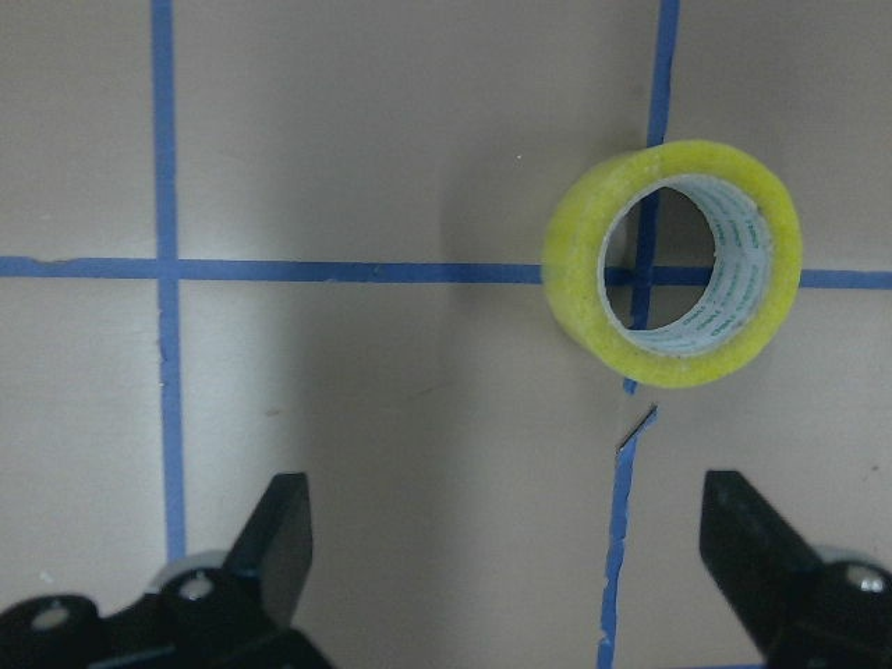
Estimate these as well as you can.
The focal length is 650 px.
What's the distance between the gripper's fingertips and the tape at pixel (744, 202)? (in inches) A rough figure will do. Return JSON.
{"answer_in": 8}

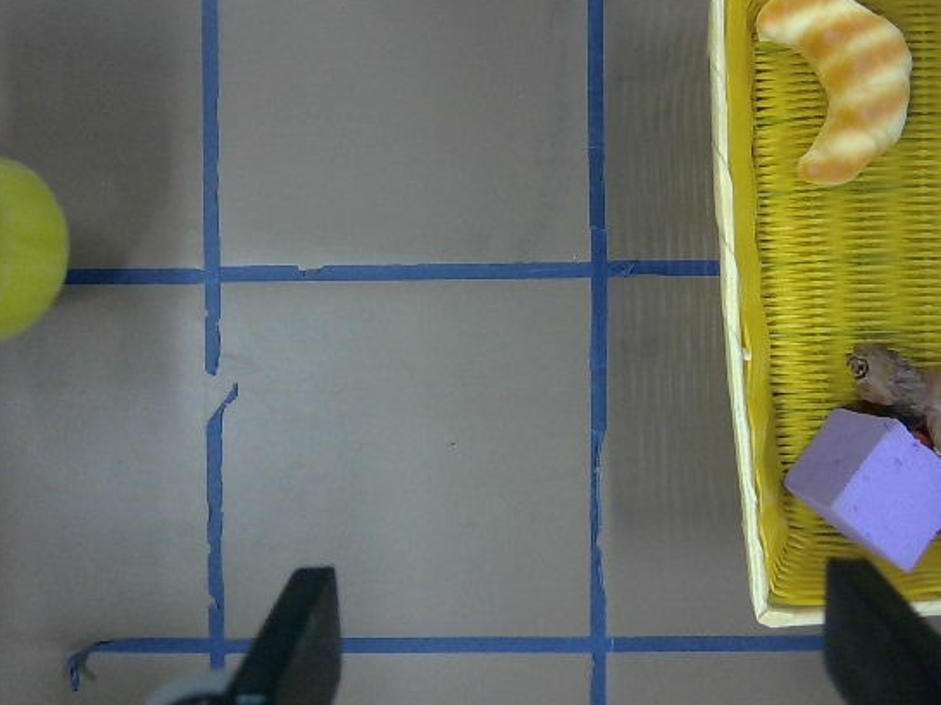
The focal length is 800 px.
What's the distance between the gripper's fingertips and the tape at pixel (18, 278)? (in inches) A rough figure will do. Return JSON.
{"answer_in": 15}

